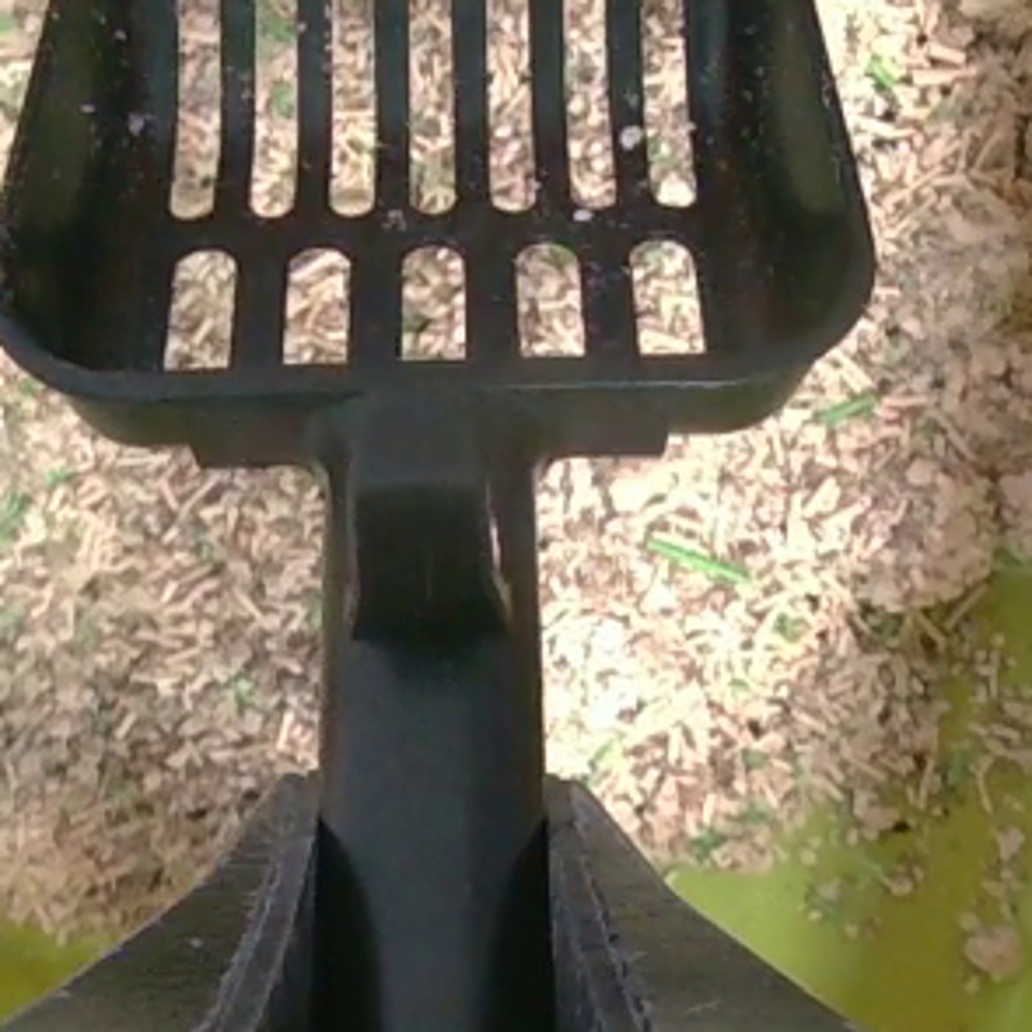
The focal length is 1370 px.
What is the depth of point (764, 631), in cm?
25.2
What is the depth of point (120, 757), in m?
0.287
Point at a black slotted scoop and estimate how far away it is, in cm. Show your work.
Pixel: (92, 243)
Edge pixels: (19, 139), (844, 139)
Span in the image = 844 - 19 = 825 px
Actual span ~ 10.0 cm
Distance from the camera = focal length * actual span / span in the image = 1370 * 10.0 / 825 = 16.6 cm
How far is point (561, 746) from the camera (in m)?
0.258
